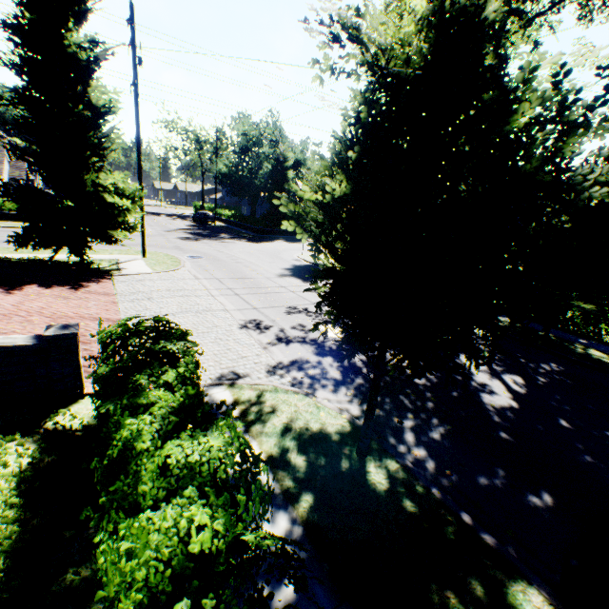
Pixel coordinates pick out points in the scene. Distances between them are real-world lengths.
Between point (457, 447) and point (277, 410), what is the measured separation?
134 inches

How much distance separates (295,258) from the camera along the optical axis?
23578 millimetres

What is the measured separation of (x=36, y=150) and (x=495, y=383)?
690 inches

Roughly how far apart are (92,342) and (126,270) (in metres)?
7.93

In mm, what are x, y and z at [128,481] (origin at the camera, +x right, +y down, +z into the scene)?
(-1412, 1420, 2449)

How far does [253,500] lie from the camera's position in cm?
219

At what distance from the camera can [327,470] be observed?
464 cm

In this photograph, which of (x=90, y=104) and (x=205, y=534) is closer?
(x=205, y=534)

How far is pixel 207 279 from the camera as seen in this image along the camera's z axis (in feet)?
48.3

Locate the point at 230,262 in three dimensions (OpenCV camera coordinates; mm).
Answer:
(-4723, -2712, 19500)

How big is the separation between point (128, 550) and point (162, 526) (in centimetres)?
24

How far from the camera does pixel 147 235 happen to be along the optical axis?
26.4m

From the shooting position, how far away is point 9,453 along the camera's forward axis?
4.02 m

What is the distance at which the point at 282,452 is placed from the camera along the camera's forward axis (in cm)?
489

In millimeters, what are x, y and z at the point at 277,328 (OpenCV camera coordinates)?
(-882, 789, 9898)

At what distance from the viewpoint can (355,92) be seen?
3789 mm

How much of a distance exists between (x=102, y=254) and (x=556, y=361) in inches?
839

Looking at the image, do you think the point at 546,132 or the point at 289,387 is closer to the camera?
the point at 546,132

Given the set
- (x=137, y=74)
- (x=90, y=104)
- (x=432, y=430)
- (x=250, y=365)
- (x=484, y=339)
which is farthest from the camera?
(x=137, y=74)

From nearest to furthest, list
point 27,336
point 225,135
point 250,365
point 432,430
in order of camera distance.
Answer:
point 27,336, point 432,430, point 250,365, point 225,135

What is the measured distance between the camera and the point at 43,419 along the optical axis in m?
4.82

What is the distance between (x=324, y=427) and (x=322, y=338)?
4.19 meters

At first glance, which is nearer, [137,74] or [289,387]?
[289,387]
